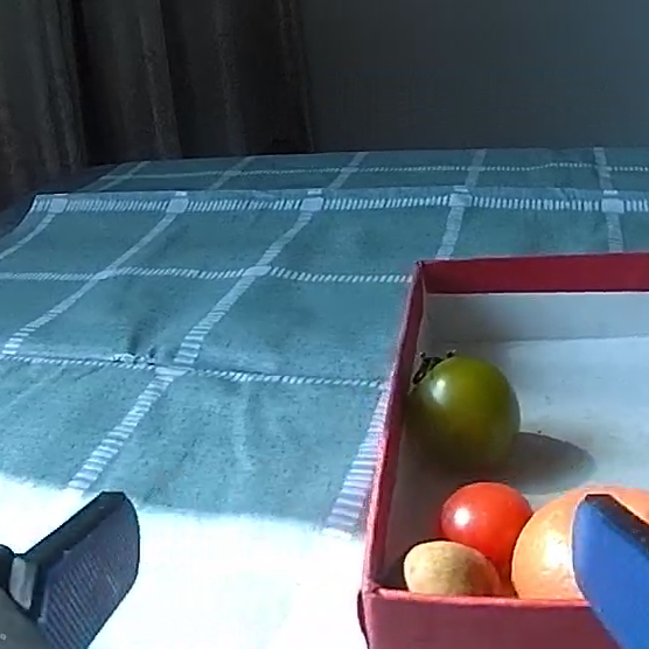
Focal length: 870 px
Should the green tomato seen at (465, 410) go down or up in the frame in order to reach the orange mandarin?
down

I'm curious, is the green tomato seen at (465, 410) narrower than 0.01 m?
no

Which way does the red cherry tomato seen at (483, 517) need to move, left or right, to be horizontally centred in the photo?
left

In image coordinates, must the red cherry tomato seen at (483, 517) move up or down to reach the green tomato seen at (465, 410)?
up

